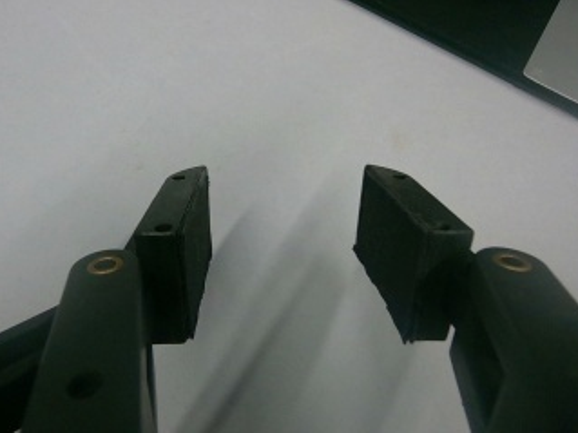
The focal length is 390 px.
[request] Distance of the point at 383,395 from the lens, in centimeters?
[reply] Roughly 10.5 cm from the viewpoint.
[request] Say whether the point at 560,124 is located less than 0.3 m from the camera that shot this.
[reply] yes
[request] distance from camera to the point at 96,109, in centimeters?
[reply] 13.3 cm or so.
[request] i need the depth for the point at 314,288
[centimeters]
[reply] 11.6 cm.
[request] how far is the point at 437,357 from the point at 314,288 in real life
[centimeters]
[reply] Around 3.9 cm.
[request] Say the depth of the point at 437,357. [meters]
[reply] Somewhere near 0.112 m.
